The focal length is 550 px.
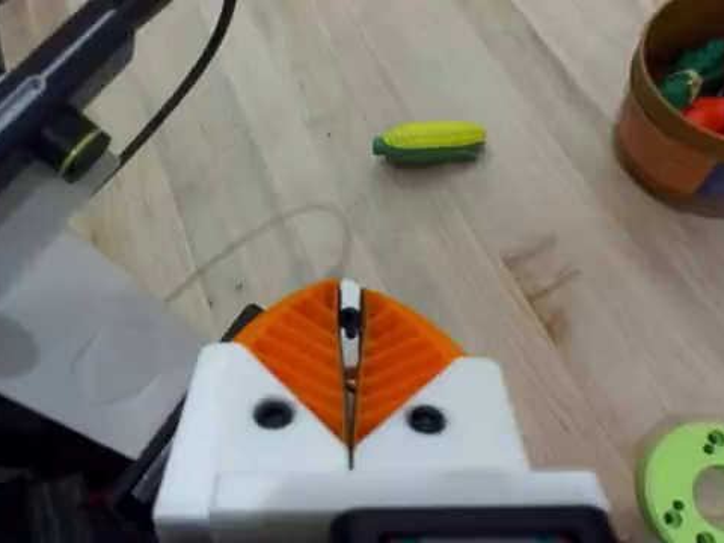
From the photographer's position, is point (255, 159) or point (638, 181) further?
point (255, 159)

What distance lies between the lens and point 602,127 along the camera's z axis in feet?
1.540

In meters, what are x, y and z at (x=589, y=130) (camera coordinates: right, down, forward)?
(0.190, -0.119, 0.470)

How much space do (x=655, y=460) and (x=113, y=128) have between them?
1.760ft

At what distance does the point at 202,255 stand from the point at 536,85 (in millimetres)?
329

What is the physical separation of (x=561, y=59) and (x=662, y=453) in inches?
13.28

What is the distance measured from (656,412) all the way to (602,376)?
4.0cm

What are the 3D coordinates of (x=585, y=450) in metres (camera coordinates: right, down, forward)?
(0.150, 0.120, 0.379)

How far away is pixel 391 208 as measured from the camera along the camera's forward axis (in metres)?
0.466

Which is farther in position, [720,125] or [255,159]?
[255,159]

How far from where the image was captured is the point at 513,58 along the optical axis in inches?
19.99

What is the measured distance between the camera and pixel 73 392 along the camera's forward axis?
0.188 m

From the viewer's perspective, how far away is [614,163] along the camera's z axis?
456mm

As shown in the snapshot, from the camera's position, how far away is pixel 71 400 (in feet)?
0.619

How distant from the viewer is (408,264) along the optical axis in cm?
44.5

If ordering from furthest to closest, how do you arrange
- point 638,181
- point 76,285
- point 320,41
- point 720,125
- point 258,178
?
point 320,41 > point 258,178 > point 638,181 > point 720,125 > point 76,285

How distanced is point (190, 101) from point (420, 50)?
0.230 m

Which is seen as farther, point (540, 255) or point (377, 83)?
point (377, 83)

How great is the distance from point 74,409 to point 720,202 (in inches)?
17.99

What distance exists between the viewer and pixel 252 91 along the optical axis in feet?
1.752

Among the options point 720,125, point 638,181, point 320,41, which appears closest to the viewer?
point 720,125

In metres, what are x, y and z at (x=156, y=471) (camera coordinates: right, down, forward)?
(-0.082, 0.080, 0.217)

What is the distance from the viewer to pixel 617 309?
41.1 cm
